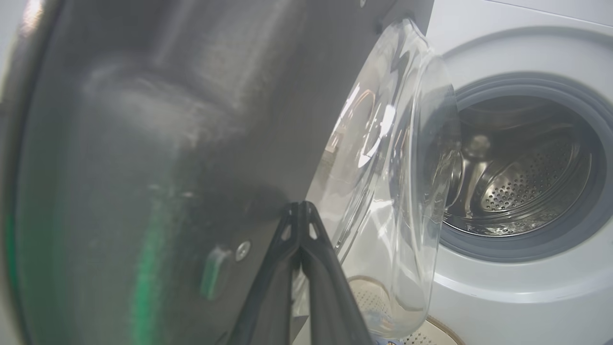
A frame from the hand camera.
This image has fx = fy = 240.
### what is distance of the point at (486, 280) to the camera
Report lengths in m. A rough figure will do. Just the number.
0.43

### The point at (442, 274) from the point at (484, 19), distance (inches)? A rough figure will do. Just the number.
18

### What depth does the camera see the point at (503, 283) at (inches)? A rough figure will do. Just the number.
16

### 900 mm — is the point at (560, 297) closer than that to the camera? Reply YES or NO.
YES.

